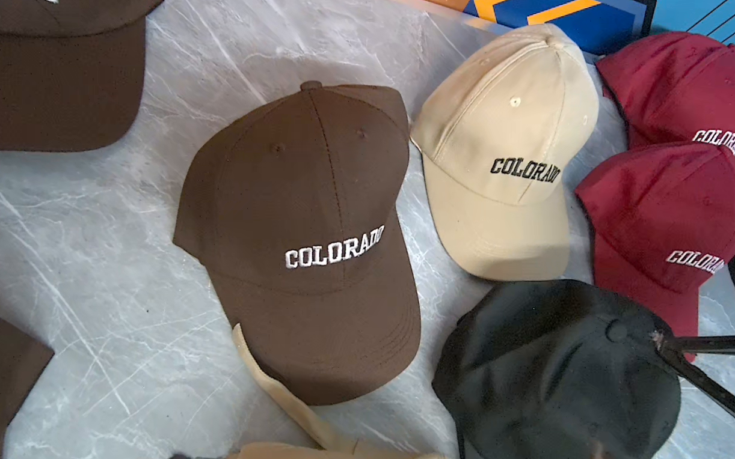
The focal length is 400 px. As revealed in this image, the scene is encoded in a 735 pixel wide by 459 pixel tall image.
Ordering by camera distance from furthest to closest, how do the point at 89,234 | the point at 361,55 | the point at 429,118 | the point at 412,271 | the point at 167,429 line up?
the point at 361,55 → the point at 429,118 → the point at 412,271 → the point at 89,234 → the point at 167,429

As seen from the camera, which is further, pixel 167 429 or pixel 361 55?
pixel 361 55

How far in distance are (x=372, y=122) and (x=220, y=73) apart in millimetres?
173

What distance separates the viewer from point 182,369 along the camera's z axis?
29.9cm

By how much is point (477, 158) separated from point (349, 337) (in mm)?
201

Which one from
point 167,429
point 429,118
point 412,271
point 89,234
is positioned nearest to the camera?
point 167,429

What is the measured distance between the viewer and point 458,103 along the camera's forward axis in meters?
0.377

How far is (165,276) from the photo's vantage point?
315 mm

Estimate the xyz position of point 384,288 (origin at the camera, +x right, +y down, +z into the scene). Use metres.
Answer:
(0.015, 0.046, 0.334)

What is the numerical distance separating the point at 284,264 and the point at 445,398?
0.171 meters

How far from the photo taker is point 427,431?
1.103ft

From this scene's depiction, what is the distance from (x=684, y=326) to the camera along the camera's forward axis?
42.4cm

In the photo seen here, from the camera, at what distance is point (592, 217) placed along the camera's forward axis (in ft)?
1.444

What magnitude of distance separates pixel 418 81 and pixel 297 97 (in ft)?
0.659

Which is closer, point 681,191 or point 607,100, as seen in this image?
point 681,191

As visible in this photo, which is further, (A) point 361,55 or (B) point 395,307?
(A) point 361,55

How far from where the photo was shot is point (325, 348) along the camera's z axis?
305mm

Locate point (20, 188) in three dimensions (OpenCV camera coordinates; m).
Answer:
(-0.245, -0.026, 0.305)

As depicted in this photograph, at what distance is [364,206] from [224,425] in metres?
0.180

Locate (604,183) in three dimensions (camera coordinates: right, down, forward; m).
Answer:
(0.262, -0.047, 0.431)

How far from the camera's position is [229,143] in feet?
0.915

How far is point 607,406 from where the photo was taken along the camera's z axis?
281 millimetres

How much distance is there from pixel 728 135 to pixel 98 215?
2.185 ft
